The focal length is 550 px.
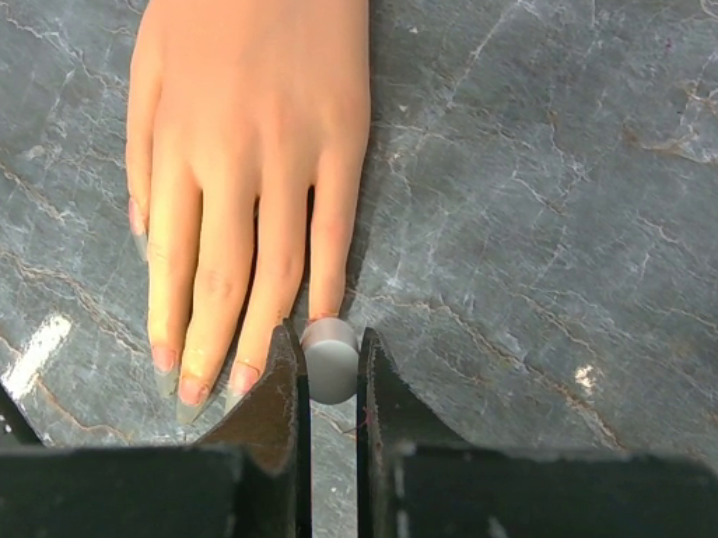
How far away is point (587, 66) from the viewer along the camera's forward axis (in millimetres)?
164

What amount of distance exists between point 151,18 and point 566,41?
5.14 inches

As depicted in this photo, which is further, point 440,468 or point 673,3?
point 673,3

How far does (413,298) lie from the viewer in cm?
17.9

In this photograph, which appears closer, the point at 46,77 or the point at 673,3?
the point at 673,3

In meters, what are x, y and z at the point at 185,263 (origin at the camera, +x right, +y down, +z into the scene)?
(-0.058, -0.002, 0.183)

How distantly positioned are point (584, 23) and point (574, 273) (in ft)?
0.247

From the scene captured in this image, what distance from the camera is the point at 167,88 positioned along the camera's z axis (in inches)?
6.73

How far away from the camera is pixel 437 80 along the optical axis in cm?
17.7

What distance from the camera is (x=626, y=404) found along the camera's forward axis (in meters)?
0.160

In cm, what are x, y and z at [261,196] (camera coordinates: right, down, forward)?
(-3.1, -2.3, 17.1)

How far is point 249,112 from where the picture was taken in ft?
0.525

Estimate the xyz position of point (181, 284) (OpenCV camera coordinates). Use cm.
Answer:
(-6.1, 0.5, 18.6)

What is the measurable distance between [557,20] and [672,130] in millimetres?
47

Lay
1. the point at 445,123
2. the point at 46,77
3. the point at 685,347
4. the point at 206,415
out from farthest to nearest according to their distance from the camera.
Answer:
the point at 46,77
the point at 206,415
the point at 445,123
the point at 685,347

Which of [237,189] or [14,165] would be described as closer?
[237,189]

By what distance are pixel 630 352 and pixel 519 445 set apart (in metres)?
0.043

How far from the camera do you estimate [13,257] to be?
231 millimetres

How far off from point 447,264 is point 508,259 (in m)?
0.019

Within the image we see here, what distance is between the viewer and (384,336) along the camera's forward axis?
0.181 m

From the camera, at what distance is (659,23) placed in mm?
158

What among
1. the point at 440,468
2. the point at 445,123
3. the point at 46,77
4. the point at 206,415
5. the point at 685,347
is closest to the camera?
the point at 440,468

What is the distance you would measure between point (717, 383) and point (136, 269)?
0.198 metres
